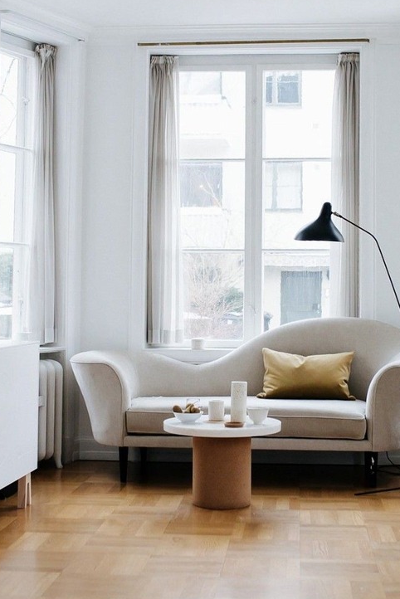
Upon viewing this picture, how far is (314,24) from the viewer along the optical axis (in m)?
5.55

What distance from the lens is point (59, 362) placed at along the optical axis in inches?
223

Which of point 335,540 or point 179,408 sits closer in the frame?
point 335,540

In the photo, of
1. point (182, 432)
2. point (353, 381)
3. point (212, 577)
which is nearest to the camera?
point (212, 577)

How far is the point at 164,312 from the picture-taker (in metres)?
5.79

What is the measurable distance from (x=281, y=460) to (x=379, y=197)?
5.97ft

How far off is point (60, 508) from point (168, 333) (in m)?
1.63

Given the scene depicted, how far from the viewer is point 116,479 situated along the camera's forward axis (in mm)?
5172

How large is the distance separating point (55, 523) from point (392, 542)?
5.18ft

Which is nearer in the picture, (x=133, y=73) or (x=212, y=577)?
(x=212, y=577)

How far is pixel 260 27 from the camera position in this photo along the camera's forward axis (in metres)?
5.61

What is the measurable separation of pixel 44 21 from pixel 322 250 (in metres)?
2.35

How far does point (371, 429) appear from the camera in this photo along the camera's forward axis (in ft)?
15.6

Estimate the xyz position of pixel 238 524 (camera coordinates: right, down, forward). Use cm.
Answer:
(18, 107, 414)

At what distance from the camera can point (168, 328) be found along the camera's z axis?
19.0ft

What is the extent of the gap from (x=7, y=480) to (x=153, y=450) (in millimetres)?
1574

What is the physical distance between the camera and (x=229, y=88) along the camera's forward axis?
19.2 feet

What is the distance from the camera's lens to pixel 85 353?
527 cm

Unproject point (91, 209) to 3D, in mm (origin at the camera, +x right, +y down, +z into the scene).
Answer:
(-733, -611, 5800)

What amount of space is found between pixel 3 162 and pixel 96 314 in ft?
3.87

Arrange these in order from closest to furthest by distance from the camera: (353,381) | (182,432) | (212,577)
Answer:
(212,577)
(182,432)
(353,381)

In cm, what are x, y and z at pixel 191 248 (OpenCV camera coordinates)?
(-6, -35, 585)

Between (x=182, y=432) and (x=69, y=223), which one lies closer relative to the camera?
(x=182, y=432)
